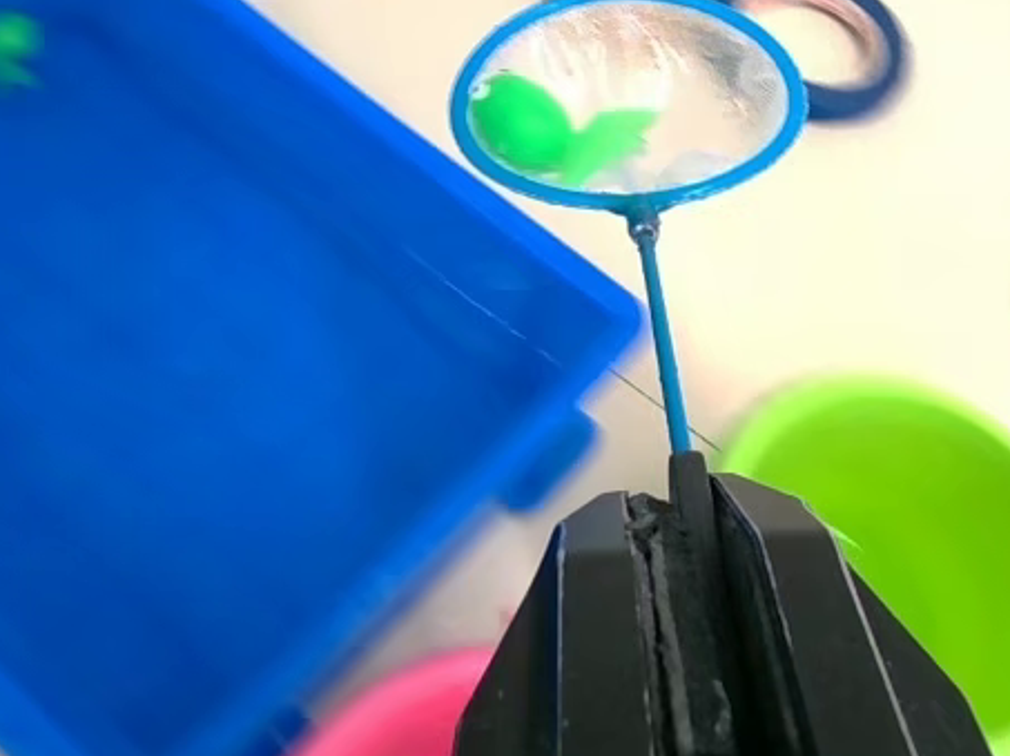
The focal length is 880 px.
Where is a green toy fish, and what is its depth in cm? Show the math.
Position in the image: (522, 128)
Edge pixels: (470, 112), (635, 155)
Span in pixels = √((635 − 470)² + (155 − 112)²) = 171 px
Real span ≈ 3.6 cm
Depth = focal length × real span ÷ span in pixels = 880 × 3.6 ÷ 171 = 18.5 cm
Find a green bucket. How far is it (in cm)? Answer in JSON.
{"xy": [944, 514], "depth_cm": 28.0}
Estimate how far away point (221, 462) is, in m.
0.286
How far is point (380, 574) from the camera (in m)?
0.229
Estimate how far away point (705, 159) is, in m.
0.180
